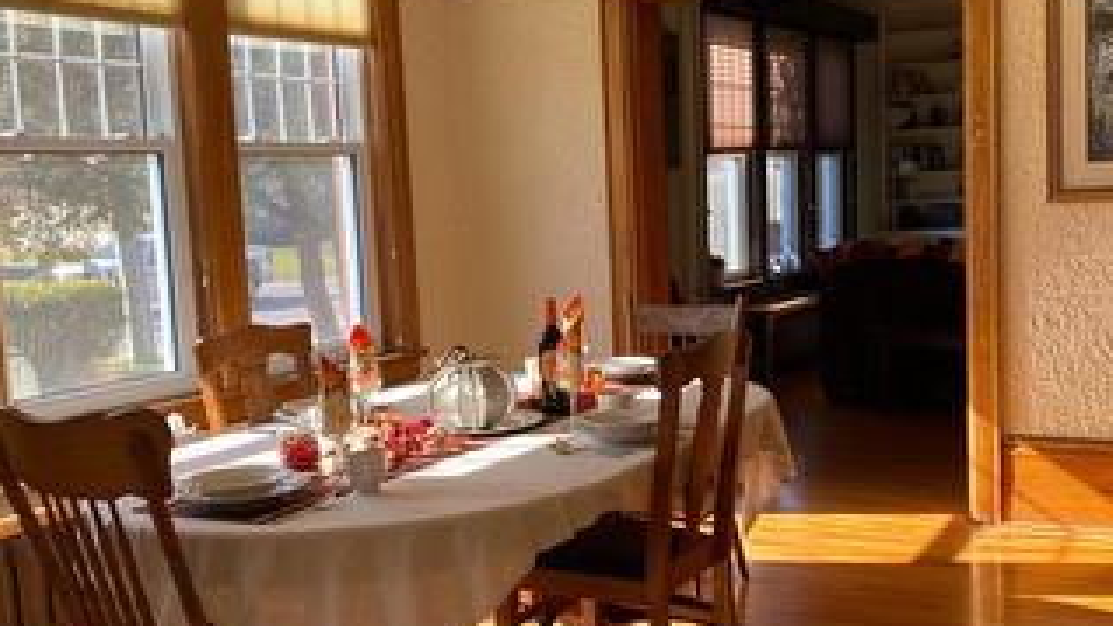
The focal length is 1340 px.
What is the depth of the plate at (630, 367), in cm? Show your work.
Edge pixels: (601, 369), (658, 368)
Real size ≈ 16.3 cm
Apparent size = sqrt((658 - 601)^2 + (369 - 368)^2) = 57 px
Distance = focal length * real size / apparent size = 1340 * 16.3 / 57 = 383.2 cm
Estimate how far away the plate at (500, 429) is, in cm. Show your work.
Edge pixels: (449, 433), (543, 414)
Real size ≈ 22.7 cm
Apparent size = sqrt((543 - 449)^2 + (433 - 414)^2) = 96 px
Distance = focal length * real size / apparent size = 1340 * 22.7 / 96 = 316.9 cm
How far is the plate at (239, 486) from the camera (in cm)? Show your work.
Edge pixels: (177, 488), (300, 480)
Real size ≈ 23.9 cm
Apparent size = sqrt((300 - 177)^2 + (488 - 480)^2) = 123 px
Distance = focal length * real size / apparent size = 1340 * 23.9 / 123 = 260.4 cm
